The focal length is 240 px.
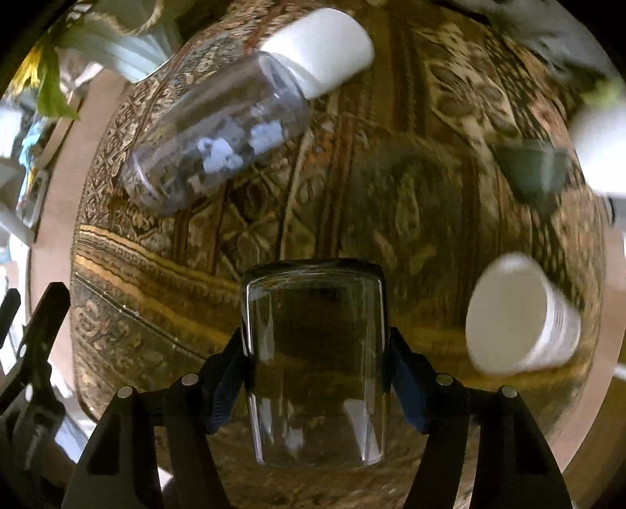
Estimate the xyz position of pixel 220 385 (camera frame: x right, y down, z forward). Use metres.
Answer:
(-0.031, 0.040, 0.070)

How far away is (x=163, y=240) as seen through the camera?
0.19m

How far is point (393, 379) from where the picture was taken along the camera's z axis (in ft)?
0.29

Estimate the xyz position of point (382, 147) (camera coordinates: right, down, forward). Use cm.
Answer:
(5.7, -9.7, 17.5)

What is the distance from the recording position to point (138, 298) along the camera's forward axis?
0.639 feet

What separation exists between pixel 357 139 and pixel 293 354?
17.0 cm

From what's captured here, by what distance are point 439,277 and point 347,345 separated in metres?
0.12

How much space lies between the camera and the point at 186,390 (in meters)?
0.06

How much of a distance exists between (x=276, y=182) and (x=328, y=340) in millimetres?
139

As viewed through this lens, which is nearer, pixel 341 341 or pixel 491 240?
pixel 341 341

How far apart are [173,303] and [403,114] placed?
266mm

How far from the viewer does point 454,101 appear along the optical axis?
166 mm

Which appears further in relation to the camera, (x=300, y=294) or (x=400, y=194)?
(x=400, y=194)

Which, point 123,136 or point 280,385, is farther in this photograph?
point 123,136

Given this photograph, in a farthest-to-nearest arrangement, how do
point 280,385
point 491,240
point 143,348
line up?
1. point 143,348
2. point 491,240
3. point 280,385

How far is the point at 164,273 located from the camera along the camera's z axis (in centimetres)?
19.2

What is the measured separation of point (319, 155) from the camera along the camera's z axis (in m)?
0.18

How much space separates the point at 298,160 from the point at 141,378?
26.9cm

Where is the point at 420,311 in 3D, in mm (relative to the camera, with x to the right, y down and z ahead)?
(83, 34, 170)

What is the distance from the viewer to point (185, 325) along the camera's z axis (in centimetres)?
18.8

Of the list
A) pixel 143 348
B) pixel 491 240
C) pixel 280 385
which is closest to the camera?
pixel 280 385

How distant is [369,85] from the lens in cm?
17.7

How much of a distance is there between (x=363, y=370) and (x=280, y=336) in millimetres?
35
